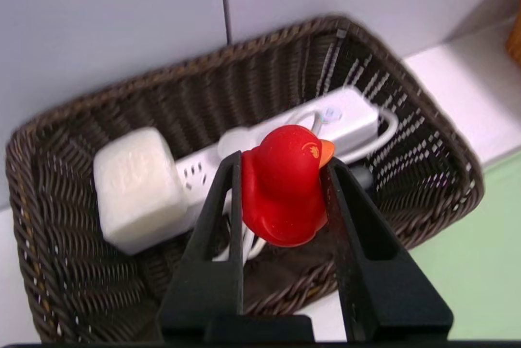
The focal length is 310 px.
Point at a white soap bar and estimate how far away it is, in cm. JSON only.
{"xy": [142, 201], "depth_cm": 22.0}
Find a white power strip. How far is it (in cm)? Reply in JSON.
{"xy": [348, 119], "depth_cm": 24.7}
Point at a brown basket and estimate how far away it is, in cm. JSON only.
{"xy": [95, 289], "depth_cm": 20.9}
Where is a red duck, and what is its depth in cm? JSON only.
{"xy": [283, 208], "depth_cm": 12.0}
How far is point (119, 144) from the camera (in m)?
0.25
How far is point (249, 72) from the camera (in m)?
0.27
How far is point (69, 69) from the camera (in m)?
0.22
